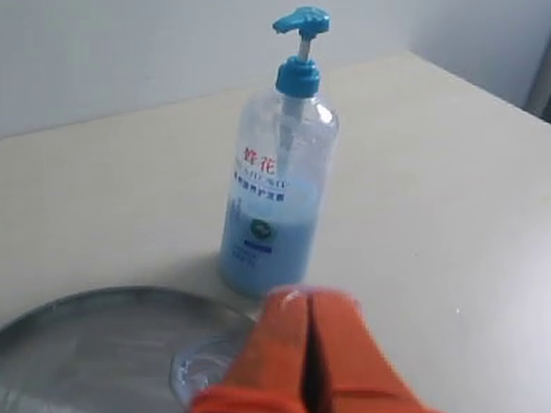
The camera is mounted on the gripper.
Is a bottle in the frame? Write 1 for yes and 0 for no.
1
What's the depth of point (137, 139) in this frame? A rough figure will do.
814 millimeters
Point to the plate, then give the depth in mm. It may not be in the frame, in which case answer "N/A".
(64, 394), 510 millimeters
